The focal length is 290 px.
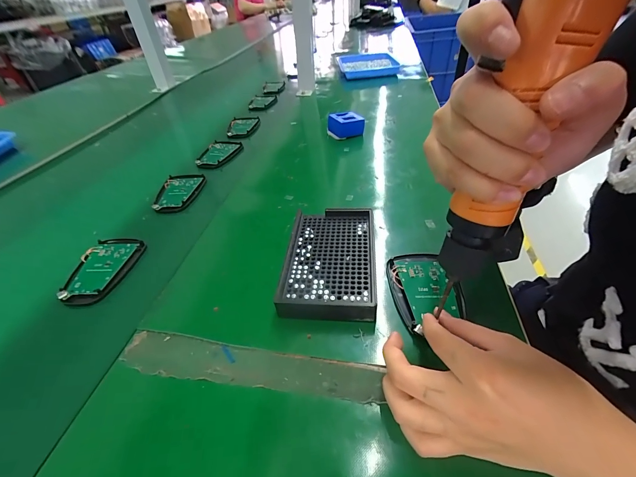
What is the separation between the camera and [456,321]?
0.698 ft

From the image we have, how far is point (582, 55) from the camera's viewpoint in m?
0.12

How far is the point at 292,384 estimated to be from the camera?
8.82 inches

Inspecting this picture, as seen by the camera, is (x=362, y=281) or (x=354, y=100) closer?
(x=362, y=281)

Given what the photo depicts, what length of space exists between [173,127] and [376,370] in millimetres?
841

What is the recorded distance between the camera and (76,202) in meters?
0.57

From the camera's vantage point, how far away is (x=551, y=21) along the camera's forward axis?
0.380 feet

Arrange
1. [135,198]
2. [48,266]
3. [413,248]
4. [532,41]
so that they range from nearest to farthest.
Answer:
[532,41] < [413,248] < [48,266] < [135,198]

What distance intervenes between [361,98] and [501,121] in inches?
31.92

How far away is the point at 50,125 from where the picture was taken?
3.472 feet

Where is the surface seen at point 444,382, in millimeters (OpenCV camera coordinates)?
(75, 85, 172)

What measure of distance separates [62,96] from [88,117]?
0.09 metres

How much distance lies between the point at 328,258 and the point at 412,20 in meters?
1.99

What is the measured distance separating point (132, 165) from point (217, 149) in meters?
0.25

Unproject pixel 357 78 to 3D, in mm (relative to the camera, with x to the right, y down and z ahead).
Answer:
(113, -464, 839)

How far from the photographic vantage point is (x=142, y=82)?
1024 millimetres

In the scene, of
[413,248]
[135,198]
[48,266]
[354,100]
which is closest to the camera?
[413,248]

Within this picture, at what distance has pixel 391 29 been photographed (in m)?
1.63

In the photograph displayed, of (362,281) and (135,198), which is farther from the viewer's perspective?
(135,198)

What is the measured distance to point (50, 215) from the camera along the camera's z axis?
0.55 metres

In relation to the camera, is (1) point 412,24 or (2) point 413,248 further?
(1) point 412,24

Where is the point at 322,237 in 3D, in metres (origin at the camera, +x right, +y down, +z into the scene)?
(0.005, -0.001, 0.327)

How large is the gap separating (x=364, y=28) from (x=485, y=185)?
6.028ft
